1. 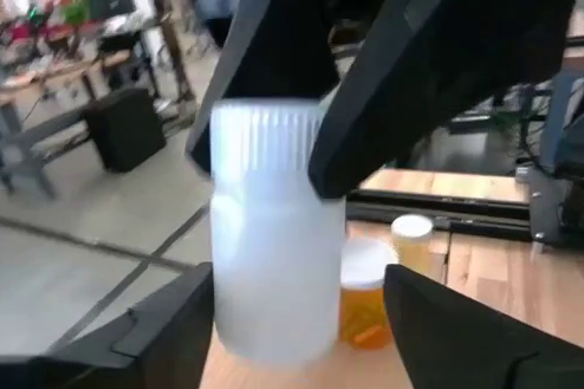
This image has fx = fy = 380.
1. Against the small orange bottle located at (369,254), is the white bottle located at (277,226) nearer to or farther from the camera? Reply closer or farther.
Closer.
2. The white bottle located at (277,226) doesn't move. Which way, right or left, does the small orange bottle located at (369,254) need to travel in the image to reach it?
Left.
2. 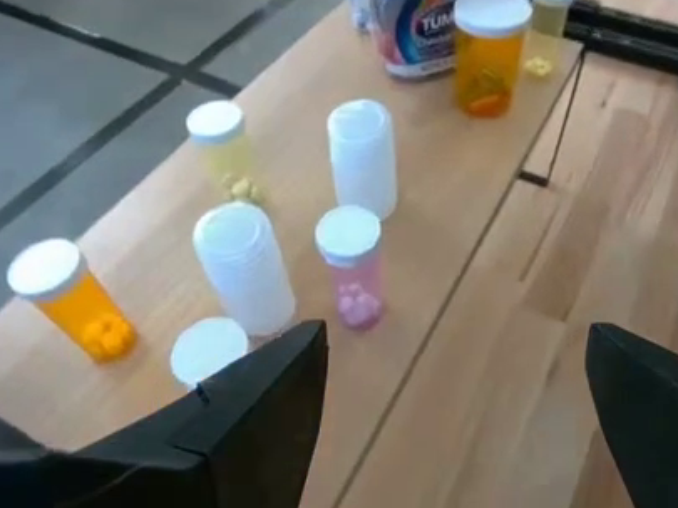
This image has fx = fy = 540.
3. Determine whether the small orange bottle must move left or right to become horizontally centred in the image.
Right.
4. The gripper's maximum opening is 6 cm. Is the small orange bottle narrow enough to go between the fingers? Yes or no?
Yes.
